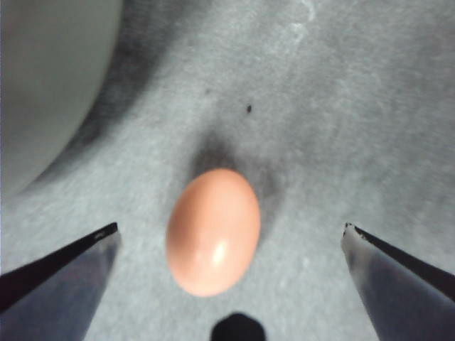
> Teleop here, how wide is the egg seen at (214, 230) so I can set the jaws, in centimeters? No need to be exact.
About 4 cm across.
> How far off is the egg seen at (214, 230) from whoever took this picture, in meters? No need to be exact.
0.14 m from the camera.
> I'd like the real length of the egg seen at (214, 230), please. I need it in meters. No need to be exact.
Looks like 0.06 m.
